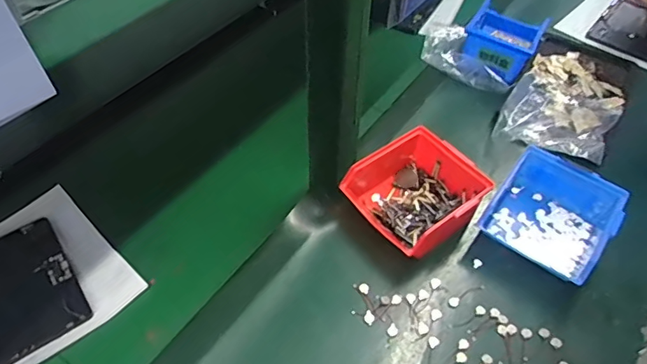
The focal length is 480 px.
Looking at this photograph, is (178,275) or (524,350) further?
(178,275)

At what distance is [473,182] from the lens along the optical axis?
55.0cm

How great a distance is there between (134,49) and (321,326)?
599mm

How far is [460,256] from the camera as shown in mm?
545

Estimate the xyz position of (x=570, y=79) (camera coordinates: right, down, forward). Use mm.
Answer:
(351, -146, 681)

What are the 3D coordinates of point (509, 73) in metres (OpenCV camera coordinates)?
(0.276, -0.161, 0.711)

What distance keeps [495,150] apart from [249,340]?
40.7 centimetres

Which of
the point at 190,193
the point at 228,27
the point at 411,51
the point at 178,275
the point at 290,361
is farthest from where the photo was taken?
the point at 228,27

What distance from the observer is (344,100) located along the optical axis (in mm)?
474

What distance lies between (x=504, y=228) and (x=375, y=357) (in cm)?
22.1

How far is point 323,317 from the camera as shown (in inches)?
19.36

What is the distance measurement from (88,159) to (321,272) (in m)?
0.52

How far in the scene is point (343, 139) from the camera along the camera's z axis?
52.1 cm

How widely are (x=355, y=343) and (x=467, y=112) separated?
380 mm

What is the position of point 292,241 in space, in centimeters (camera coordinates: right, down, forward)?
(-3.5, 6.8, 54.9)

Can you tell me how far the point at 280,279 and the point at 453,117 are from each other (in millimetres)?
351

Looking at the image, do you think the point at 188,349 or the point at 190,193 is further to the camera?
the point at 190,193

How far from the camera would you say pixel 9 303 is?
50.2 cm

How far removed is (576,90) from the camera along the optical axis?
67.4 centimetres

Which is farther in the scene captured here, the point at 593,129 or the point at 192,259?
the point at 593,129

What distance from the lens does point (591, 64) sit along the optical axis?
2.372ft

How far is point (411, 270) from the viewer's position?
0.53m

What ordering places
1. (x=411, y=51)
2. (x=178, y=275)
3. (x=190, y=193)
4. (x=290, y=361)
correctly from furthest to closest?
(x=411, y=51) > (x=190, y=193) > (x=178, y=275) > (x=290, y=361)
